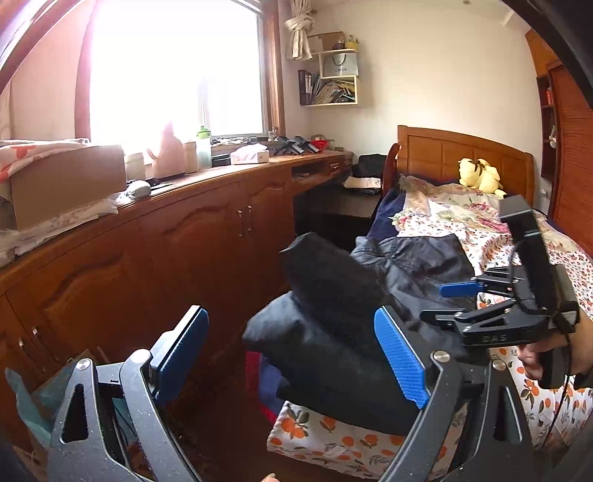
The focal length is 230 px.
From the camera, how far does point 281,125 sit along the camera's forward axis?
62.38 inches

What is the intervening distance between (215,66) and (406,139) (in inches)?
63.29

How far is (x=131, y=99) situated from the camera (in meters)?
0.689

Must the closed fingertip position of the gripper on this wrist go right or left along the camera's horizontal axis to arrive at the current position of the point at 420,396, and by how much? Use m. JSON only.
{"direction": "right", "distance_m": 0.047}

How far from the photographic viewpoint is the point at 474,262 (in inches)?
20.24

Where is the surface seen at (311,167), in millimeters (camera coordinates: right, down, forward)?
(125, -506, 1358)

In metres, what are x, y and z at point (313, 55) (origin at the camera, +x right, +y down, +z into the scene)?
(0.205, -1.777, 1.529)

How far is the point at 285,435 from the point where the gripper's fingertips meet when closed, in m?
0.287

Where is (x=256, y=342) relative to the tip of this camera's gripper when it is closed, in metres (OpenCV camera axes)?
(-0.031, 0.051, 0.065)

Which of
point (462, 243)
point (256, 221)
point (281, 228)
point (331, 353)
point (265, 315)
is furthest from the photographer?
point (281, 228)

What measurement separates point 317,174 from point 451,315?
4.354ft

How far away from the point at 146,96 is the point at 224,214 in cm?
78.7

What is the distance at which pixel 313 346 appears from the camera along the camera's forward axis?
0.187m

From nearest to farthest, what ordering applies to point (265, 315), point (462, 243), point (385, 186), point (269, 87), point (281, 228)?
point (265, 315), point (462, 243), point (281, 228), point (385, 186), point (269, 87)

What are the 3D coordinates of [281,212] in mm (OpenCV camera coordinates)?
(-44, -164, 1020)

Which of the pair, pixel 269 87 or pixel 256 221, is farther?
pixel 269 87

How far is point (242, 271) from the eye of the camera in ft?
2.755

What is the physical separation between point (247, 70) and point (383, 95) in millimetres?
1210

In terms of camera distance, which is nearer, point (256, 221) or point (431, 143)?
point (256, 221)

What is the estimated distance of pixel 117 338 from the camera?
40.9 cm

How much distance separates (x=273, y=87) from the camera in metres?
1.441

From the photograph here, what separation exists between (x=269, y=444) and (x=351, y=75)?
7.384 feet

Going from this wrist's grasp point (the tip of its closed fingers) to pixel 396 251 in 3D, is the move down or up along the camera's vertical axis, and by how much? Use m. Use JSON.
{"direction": "up", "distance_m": 0.031}

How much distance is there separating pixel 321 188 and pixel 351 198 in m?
0.245

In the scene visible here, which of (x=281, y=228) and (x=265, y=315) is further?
(x=281, y=228)

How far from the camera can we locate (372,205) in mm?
1281

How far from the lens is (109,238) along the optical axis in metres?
0.378
